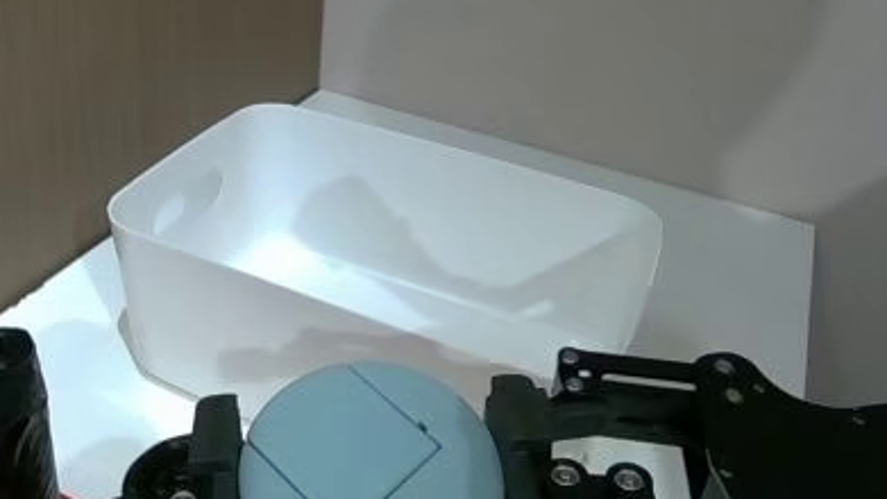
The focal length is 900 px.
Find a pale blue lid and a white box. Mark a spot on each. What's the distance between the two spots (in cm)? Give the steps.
Pale blue lid: pixel (368, 486), depth ≈ 16.5 cm
White box: pixel (373, 255), depth ≈ 65.9 cm
Gap in the image plane ≈ 3.7 cm
Depth gap = 65.9 - 16.5 = 49.4 cm
Distance = √(gap in the image plane² + depth gap²) = √(3.7² + 49.4²) = 49.5 cm
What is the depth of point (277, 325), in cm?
47.1
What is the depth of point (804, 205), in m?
0.752
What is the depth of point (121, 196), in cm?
52.8
